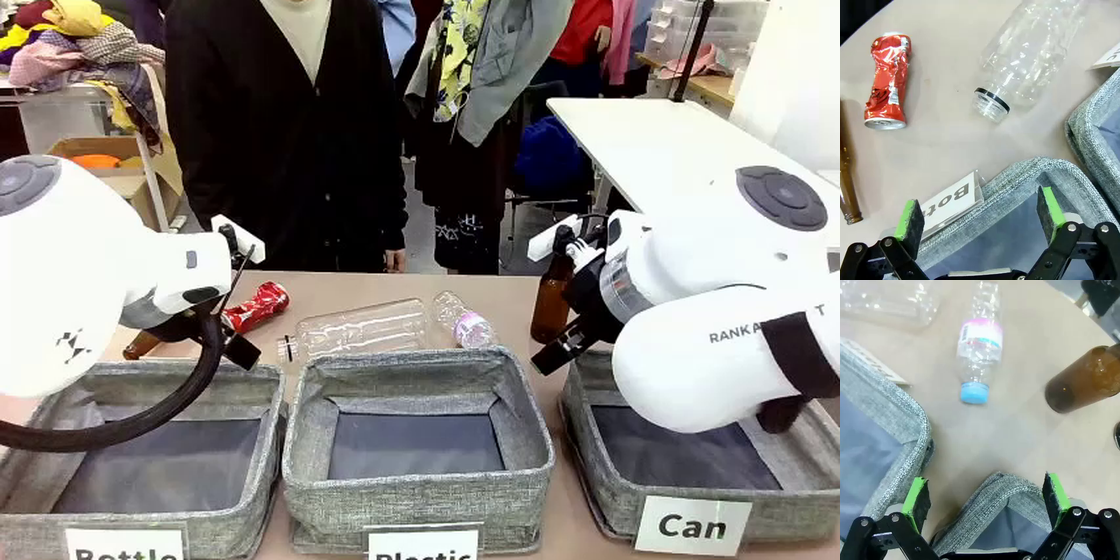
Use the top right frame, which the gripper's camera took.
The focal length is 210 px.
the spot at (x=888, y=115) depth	22.1 centimeters
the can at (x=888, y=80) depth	23.5 centimeters
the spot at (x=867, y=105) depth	22.9 centimeters
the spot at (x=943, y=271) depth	23.7 centimeters
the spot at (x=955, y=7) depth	28.2 centimeters
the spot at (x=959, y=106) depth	26.2 centimeters
